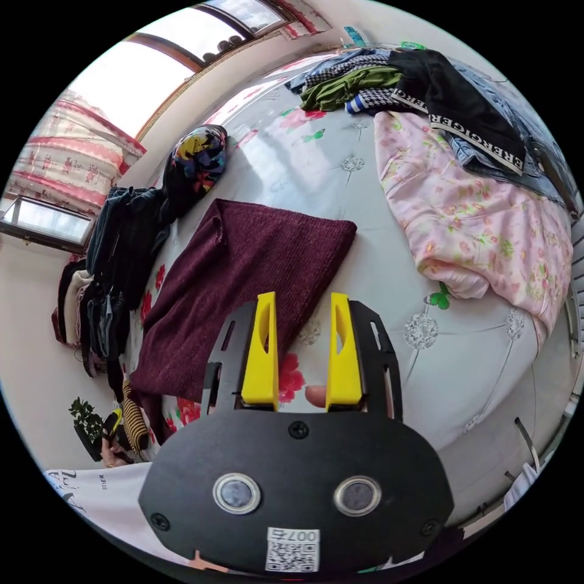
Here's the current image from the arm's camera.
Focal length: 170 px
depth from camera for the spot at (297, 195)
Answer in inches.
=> 8.2 inches
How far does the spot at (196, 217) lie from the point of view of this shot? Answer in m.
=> 0.338 meters
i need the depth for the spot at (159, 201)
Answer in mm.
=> 380 millimeters
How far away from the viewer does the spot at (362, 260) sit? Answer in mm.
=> 159 millimeters
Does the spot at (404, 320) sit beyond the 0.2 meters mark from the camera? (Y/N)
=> N
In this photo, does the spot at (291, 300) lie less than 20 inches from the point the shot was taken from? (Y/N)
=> Y
